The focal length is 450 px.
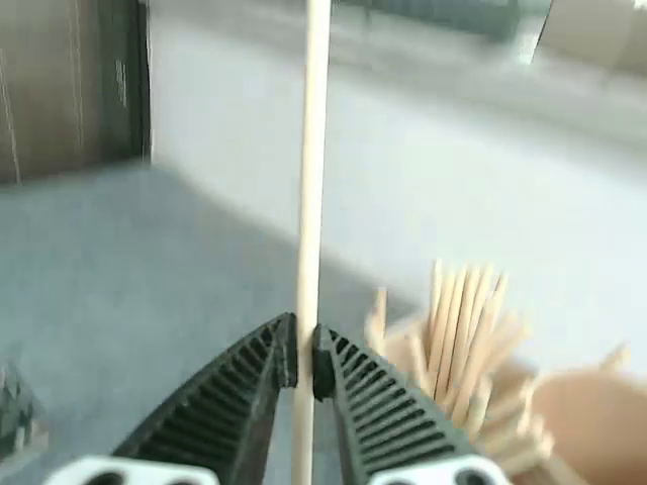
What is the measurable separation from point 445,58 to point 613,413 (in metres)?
0.308

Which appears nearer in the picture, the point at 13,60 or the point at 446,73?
the point at 446,73

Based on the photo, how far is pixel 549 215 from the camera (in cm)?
41.2

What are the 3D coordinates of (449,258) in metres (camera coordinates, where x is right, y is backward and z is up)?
(0.121, -0.483, -0.016)

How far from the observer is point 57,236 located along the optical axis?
0.518 meters

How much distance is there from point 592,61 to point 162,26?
530 millimetres

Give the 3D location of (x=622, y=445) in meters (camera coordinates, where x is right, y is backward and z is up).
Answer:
(0.123, -0.195, -0.087)

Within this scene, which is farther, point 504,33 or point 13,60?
point 13,60

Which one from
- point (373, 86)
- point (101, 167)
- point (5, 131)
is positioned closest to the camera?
point (373, 86)

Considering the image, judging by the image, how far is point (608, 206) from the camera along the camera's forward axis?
0.382m

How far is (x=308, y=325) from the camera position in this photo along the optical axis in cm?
12.6

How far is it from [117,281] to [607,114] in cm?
46.4

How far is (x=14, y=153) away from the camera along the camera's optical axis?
1.970 feet

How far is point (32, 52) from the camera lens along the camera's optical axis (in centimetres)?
56.5

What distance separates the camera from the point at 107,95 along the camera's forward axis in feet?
2.119

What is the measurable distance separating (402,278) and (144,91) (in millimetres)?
465

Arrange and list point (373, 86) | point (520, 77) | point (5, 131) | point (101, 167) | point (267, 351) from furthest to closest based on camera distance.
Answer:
point (101, 167), point (5, 131), point (373, 86), point (520, 77), point (267, 351)

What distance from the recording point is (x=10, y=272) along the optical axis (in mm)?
452

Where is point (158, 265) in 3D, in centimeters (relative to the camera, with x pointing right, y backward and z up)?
(-19.5, -50.4, -2.5)

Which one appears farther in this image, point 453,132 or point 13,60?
point 13,60

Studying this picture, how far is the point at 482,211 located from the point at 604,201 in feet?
0.336

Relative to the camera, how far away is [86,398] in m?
0.344

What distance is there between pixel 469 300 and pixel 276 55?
400 millimetres
